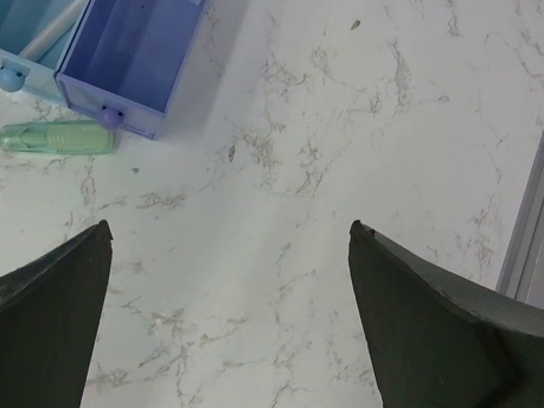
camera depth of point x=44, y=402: 0.096 m
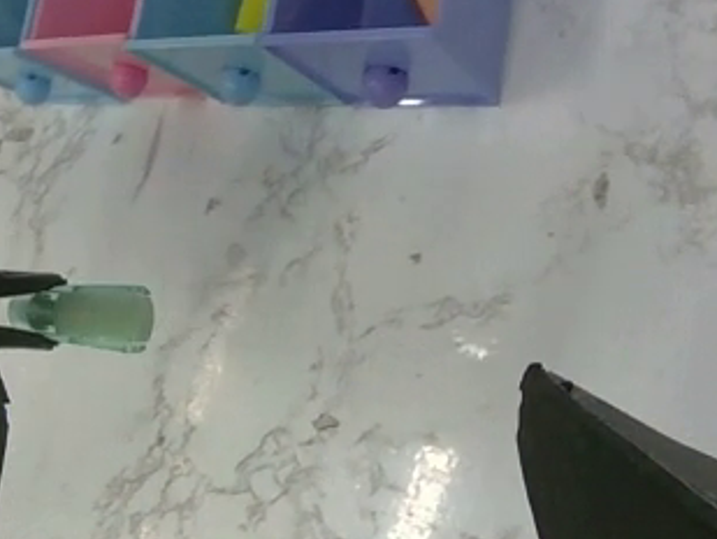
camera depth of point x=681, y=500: 0.096 m
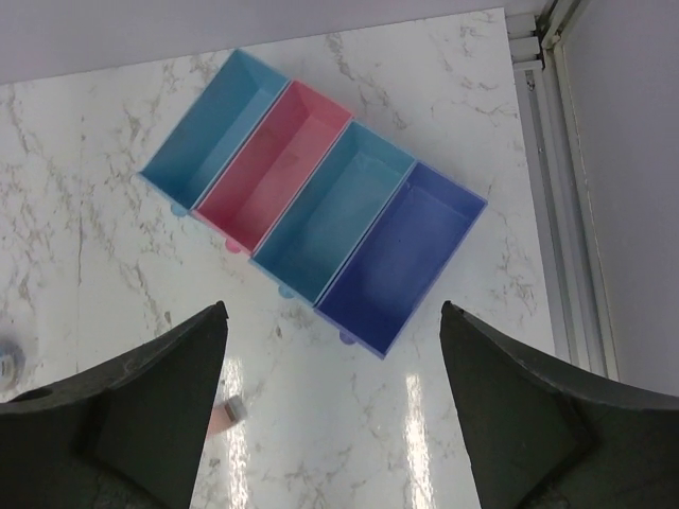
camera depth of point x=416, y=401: 0.415 m
